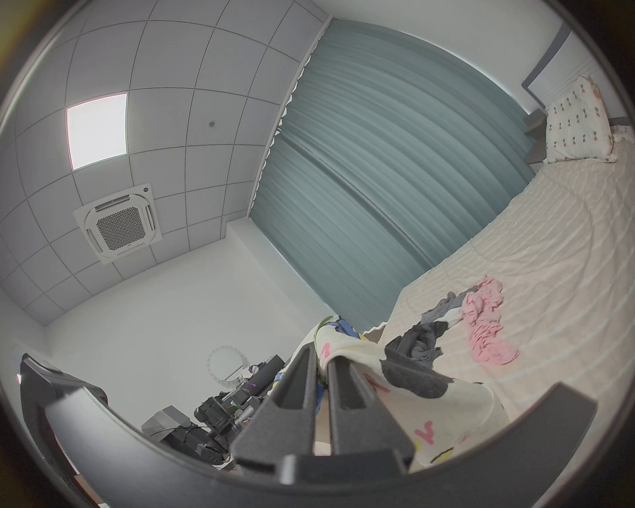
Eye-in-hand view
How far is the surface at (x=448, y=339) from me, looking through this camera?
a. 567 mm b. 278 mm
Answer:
a
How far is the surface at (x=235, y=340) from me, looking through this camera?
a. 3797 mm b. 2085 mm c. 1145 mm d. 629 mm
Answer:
b
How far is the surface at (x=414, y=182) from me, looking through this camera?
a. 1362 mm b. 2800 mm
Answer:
a
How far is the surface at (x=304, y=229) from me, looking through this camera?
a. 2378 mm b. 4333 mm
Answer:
a
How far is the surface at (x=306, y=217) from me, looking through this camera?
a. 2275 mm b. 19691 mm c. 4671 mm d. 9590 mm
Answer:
a
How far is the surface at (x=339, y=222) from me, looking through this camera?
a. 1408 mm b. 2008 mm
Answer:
b
